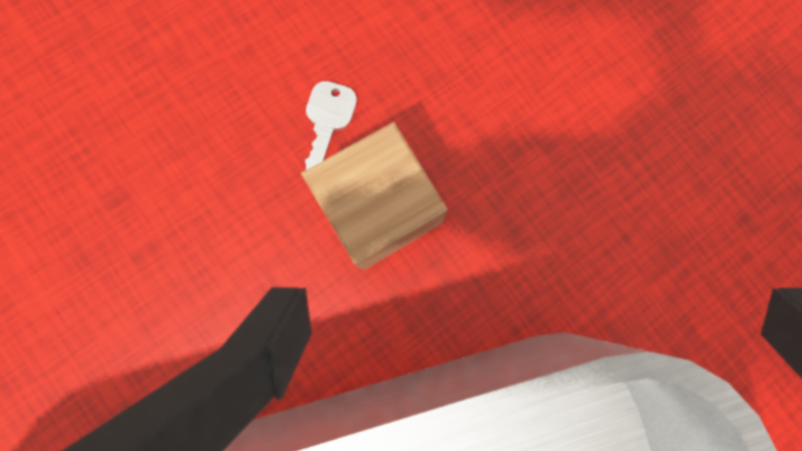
The key: lateral and vertical shift needed to align the TCP? I need it in centimetres. No need to be exact. left 7 cm / up 2 cm
If the end effector should aim straight at the cube, what in-plane move is needed? I need it in centimetres. No need to be exact. left 5 cm / up 0 cm
Advance the TCP 3 cm along its approach direction: would it remain short of the cube? Return a boolean. true
How far in the gripper's pointing direction does the key lie beyond the fingertips? I need it in centimetres. No need to be exact. 11 cm
